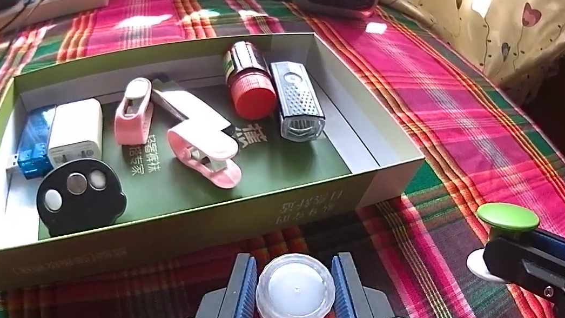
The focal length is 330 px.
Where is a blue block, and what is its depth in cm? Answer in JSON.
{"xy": [35, 148], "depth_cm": 15.4}
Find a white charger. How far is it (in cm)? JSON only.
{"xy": [75, 131], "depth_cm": 16.1}
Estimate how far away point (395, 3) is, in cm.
47.5
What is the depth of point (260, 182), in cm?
18.9
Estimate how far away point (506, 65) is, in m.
0.497
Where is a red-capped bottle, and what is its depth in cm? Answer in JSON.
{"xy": [249, 79], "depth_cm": 20.4}
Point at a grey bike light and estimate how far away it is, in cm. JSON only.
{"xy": [297, 104], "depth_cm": 20.3}
